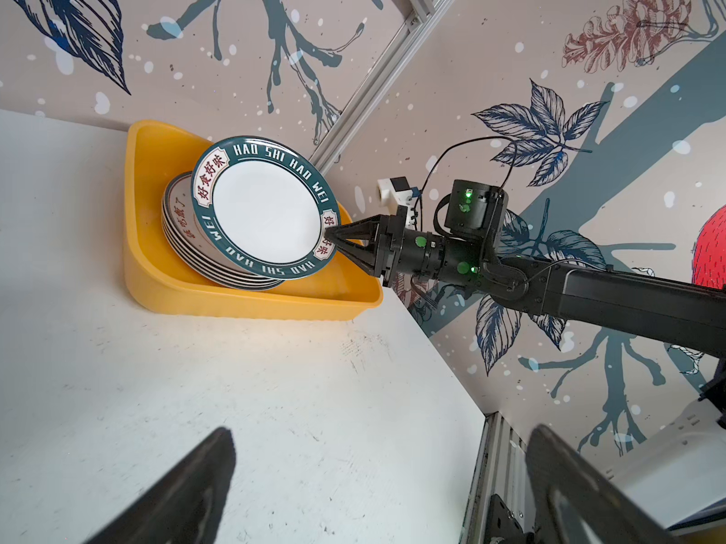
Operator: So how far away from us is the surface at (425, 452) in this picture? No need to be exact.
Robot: Approximately 47cm.
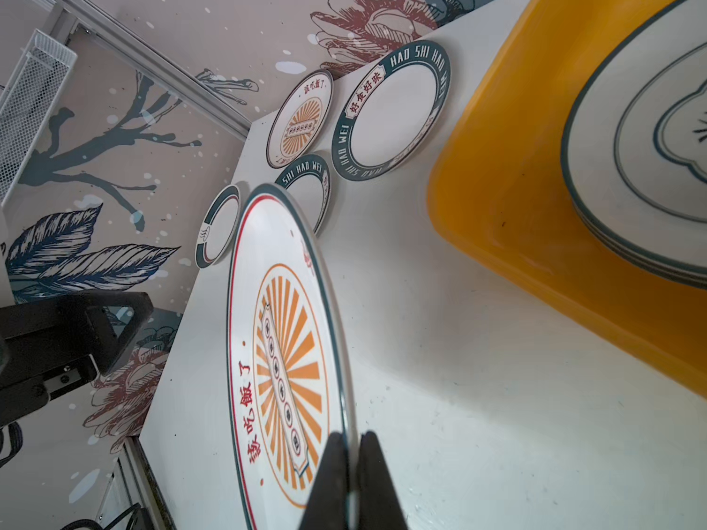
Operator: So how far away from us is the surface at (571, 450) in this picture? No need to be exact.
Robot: Approximately 19cm.
